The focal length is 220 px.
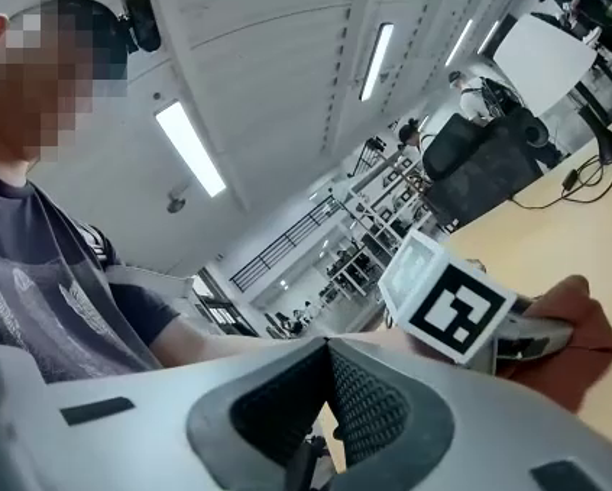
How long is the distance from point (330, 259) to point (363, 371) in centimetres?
401.7

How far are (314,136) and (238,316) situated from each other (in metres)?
3.61

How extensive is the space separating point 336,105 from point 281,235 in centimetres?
250.6

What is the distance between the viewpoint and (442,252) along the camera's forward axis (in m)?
0.12

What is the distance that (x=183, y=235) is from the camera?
10.407 ft

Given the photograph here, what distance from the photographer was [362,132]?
13.389ft

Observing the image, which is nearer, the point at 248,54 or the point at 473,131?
the point at 473,131

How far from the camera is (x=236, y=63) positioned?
162.8 cm

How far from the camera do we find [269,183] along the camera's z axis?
3763 mm

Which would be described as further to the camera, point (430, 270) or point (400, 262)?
point (400, 262)

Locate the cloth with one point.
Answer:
(576, 339)

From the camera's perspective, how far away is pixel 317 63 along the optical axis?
2201 millimetres

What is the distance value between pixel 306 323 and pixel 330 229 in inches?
71.80

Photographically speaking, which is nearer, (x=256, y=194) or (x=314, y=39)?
(x=314, y=39)

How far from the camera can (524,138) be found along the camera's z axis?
1.738 ft

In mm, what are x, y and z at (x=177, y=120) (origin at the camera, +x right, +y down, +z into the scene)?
(-961, -890, 1368)

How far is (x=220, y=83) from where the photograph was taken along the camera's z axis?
1711 mm

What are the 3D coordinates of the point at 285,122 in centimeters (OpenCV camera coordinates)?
(-30.9, -169.4, 278.4)
